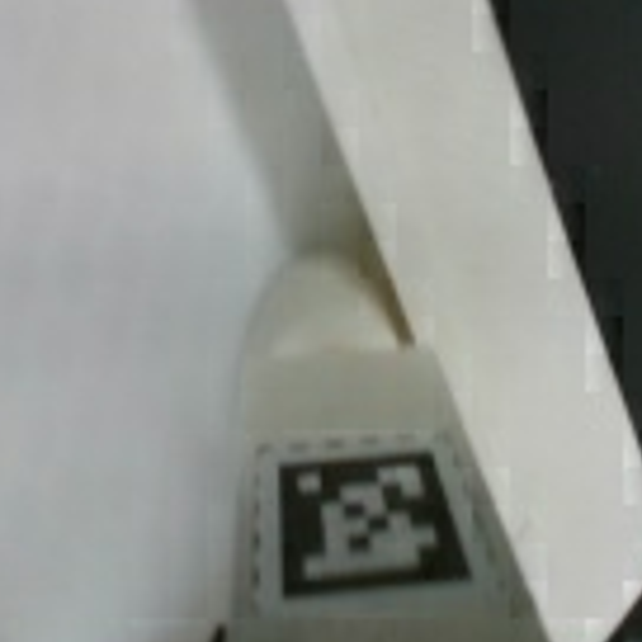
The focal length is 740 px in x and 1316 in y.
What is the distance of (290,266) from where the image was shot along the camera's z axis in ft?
0.497

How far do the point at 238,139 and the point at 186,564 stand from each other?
53 mm

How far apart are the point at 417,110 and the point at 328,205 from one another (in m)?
0.032

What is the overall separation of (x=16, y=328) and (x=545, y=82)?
0.363 feet

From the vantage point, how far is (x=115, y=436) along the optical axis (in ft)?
0.509

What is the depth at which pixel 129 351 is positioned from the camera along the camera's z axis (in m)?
0.153

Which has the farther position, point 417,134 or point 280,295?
point 280,295

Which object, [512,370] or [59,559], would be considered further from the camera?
[59,559]

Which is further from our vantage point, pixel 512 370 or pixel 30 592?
pixel 30 592

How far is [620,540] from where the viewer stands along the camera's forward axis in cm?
14.0

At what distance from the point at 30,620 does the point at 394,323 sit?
3.40 inches

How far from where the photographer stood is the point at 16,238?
14.7cm

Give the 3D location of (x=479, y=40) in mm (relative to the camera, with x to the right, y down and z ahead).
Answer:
(26, -26, 123)

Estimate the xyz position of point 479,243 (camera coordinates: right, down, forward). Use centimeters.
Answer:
(2.7, -0.8, 12.8)

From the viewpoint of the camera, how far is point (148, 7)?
14.3cm

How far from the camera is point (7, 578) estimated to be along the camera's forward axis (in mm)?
158

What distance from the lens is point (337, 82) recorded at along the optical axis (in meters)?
0.122

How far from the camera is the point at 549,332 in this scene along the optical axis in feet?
0.433

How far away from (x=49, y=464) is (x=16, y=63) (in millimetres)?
46

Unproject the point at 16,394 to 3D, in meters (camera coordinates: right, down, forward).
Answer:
(-0.062, 0.008, 0.152)

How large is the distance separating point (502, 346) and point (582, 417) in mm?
17
